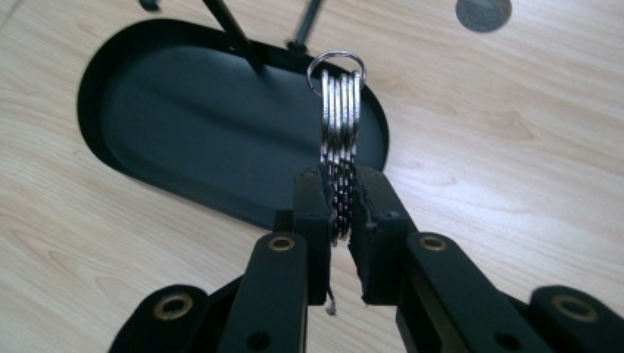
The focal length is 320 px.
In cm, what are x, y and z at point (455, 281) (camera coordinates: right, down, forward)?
(2.8, 2.0, 6.2)

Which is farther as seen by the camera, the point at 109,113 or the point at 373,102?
the point at 109,113

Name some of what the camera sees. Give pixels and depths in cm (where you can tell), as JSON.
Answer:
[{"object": "round grey disc", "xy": [484, 13], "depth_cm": 28.8}, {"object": "split ring", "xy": [336, 66]}]

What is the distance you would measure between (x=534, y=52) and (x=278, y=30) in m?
0.23

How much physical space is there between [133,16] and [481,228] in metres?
0.40

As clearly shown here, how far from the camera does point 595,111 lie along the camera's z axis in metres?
0.27

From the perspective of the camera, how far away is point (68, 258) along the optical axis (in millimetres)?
308

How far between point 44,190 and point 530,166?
18.02 inches

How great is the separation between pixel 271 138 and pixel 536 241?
24.0 centimetres

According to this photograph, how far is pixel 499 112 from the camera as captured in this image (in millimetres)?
275

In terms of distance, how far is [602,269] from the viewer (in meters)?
0.25

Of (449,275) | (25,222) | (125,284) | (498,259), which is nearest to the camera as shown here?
(449,275)

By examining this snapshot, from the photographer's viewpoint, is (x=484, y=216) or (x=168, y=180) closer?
(x=484, y=216)

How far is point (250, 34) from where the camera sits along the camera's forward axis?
0.32m

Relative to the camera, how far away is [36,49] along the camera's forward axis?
34.6cm

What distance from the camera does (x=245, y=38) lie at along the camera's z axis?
25.9 centimetres

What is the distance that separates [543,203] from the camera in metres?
0.26

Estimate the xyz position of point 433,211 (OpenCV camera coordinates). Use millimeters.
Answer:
(105, 29, 271)
